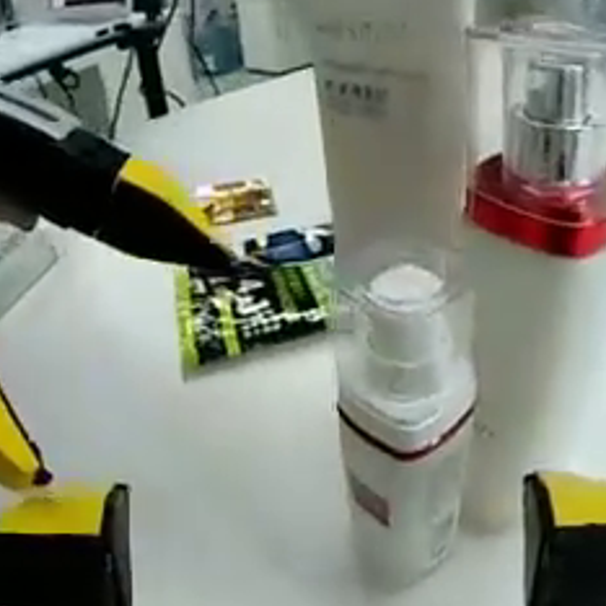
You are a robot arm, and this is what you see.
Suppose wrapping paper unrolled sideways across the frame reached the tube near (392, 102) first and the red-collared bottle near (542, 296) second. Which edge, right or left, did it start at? left
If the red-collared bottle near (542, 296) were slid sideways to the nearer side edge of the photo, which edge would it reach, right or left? right
